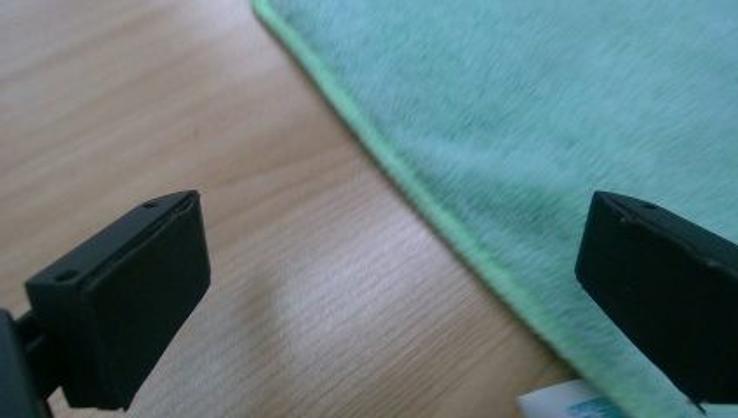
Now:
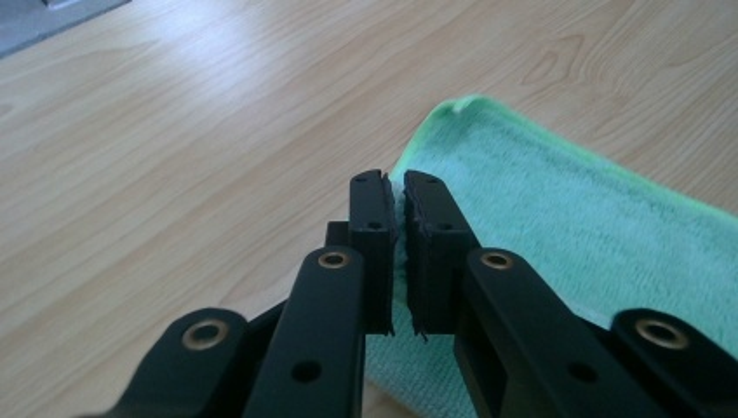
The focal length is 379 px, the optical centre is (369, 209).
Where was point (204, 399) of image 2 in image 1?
on the gripper
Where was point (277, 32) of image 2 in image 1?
out of view
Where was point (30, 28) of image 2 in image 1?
out of view
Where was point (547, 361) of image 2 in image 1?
on the gripper
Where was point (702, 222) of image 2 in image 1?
out of view
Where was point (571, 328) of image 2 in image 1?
on the gripper
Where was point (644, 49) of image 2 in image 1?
out of view
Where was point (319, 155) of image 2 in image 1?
out of view
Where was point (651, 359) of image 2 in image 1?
on the gripper
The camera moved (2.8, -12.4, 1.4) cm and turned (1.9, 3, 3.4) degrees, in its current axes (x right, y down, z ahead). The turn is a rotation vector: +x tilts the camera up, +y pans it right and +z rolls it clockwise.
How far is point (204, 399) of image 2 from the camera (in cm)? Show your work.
Match in image 1: it moves with the camera, so can't triangulate
Depth ≈ 4.9 cm
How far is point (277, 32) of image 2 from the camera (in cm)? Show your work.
Match in image 1: out of view, so can't triangulate
Depth ≈ 23.3 cm
